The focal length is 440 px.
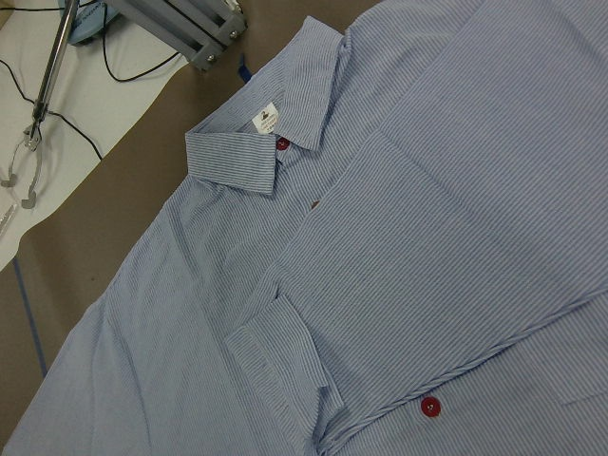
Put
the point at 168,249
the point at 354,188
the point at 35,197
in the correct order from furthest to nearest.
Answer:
the point at 35,197 > the point at 168,249 > the point at 354,188

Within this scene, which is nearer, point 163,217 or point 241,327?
point 241,327

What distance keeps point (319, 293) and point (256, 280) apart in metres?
0.064

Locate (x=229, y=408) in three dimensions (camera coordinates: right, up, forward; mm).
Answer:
(-65, -155, 375)

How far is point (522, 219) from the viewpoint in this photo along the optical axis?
284 mm

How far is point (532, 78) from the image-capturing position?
297 mm

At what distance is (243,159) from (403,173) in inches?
5.97

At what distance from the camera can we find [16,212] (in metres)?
0.786

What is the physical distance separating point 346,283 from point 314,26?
223mm

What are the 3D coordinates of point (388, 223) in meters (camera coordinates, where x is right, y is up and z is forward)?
(0.063, 0.002, 0.332)

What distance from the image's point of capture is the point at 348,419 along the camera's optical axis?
314 millimetres

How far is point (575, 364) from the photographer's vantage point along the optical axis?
0.257 meters

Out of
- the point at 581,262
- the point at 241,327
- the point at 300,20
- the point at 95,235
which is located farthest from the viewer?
the point at 95,235

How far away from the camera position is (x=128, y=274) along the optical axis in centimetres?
46.5

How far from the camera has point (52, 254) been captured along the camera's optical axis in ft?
1.757

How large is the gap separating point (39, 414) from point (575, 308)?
55.1 centimetres

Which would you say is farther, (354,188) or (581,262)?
(354,188)

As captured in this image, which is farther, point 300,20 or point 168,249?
point 168,249

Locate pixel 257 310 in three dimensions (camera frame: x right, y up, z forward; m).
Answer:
(-0.041, -0.072, 0.377)

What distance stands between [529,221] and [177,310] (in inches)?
12.41

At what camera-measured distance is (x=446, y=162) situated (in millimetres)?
318

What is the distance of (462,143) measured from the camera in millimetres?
313

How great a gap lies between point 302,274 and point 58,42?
25.25 inches
